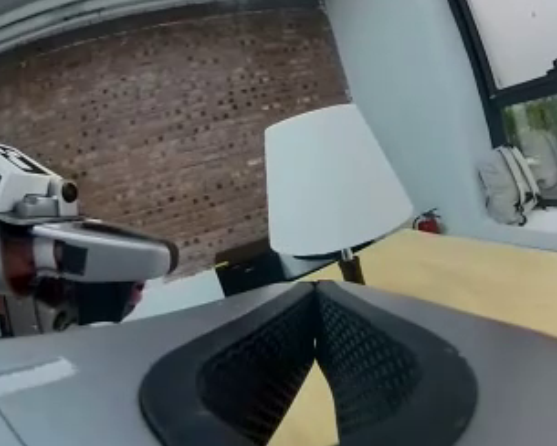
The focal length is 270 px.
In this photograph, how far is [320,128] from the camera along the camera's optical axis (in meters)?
0.320

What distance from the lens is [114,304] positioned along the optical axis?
0.775 feet

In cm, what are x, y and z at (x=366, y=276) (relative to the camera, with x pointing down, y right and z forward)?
(13.1, 20.0, 63.8)

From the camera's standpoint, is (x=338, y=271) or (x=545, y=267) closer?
(x=545, y=267)

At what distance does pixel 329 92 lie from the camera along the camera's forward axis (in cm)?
218.9

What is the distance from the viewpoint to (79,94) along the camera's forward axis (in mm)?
1814

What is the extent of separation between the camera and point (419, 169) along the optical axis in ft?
5.644

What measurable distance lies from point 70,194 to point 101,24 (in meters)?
2.520

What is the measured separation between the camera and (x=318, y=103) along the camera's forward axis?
218.7cm

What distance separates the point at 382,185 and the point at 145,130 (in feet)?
6.922

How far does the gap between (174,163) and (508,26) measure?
2.398 meters

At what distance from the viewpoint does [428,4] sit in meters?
1.089

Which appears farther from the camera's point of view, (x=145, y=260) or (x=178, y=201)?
(x=178, y=201)

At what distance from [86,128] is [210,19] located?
1346mm

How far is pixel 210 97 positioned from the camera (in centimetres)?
201.5

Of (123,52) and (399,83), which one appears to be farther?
(123,52)

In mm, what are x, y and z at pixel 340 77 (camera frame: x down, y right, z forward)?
(-1286, 543, 2183)

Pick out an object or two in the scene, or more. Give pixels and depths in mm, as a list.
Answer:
- lamp (331, 181): 319 mm
